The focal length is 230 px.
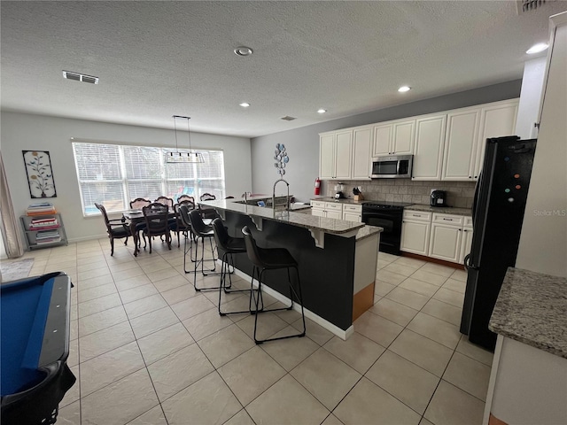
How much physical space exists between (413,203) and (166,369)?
4263mm

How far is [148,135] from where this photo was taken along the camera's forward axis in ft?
18.6

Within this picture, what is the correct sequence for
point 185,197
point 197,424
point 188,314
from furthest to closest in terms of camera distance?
point 185,197
point 188,314
point 197,424

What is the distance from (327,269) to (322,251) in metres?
0.17

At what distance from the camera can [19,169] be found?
4.33 meters

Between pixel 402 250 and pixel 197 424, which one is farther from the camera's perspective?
pixel 402 250

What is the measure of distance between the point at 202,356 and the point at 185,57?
2803mm

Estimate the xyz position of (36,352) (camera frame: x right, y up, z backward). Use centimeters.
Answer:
(-100, -57, -92)

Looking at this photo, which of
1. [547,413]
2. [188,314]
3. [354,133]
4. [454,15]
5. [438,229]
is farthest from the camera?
[354,133]

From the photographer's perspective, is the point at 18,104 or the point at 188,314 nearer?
the point at 188,314

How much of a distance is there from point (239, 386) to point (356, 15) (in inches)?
113

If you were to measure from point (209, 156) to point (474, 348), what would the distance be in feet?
22.7

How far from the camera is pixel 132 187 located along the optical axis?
5633mm

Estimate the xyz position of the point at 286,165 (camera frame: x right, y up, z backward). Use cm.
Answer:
(9, 135, -648)

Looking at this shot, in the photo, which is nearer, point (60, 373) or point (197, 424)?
point (60, 373)

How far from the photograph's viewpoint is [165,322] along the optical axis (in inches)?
90.7

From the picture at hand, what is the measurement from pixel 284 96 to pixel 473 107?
2681 millimetres

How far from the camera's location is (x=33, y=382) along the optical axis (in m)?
0.79

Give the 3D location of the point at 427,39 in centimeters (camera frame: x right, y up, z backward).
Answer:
(130, 156, -205)

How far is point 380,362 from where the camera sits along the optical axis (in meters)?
1.78

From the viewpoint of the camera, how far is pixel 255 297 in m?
2.69

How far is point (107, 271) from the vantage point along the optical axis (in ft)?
11.7

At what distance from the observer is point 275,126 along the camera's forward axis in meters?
5.73
